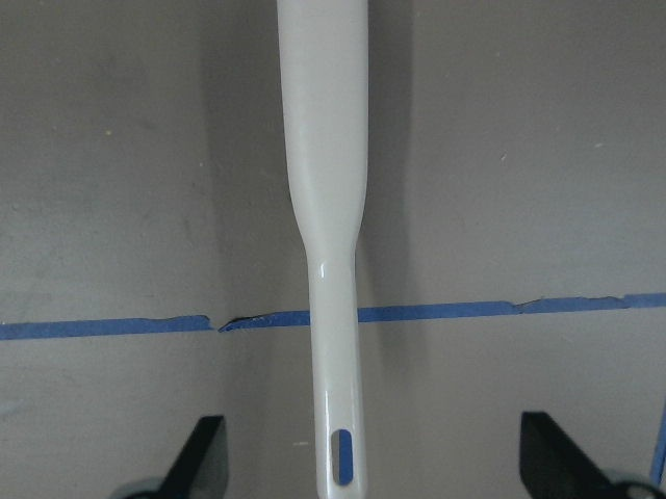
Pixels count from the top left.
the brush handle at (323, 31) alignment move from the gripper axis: left: 18 mm and up: 151 mm
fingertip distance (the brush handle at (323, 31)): 168 mm
